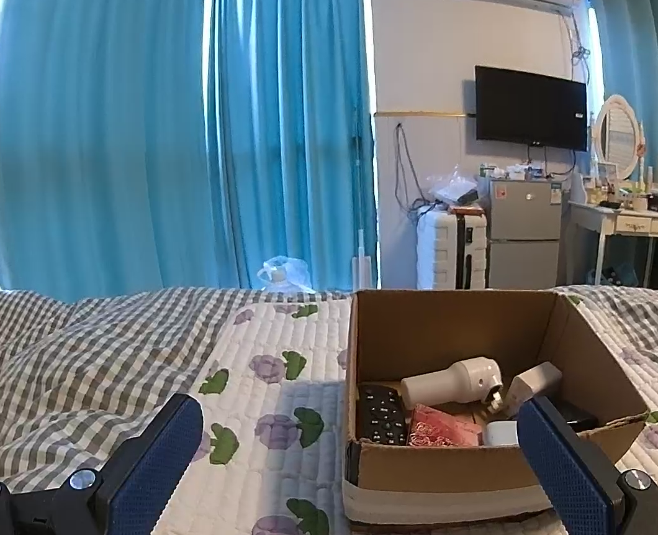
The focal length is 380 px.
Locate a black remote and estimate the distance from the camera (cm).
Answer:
[381,412], 33.1 cm

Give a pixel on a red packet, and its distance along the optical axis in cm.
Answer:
[439, 426], 30.7 cm

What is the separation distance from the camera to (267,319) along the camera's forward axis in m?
0.516

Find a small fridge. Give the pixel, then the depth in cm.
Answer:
(522, 237), 171.5 cm

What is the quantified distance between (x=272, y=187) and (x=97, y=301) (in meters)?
1.691

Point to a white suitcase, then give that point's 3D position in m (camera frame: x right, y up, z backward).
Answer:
[448,249], at (0.557, 0.088, -1.730)

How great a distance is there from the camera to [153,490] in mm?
72

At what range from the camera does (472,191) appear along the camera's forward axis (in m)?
1.712

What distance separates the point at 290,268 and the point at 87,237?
3.698 ft

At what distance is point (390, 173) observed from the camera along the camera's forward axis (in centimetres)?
208.7

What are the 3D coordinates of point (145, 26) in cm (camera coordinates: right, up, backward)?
(-80.7, 104.1, -127.0)

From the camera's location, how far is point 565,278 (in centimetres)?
198.8

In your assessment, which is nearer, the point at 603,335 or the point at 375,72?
the point at 603,335

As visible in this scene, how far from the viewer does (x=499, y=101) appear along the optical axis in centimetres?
183.2

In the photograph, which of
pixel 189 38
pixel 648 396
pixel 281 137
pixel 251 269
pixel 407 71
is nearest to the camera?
pixel 648 396

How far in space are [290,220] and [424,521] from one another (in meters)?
2.119

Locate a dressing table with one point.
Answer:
(634, 230)

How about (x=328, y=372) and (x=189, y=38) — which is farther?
(x=189, y=38)

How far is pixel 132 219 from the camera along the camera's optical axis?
51.57 inches

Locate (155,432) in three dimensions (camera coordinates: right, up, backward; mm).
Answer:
(-44, -40, -82)

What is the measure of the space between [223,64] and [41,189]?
4.998 ft

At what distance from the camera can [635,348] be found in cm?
39.6

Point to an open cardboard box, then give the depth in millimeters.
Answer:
(436,466), 192 millimeters
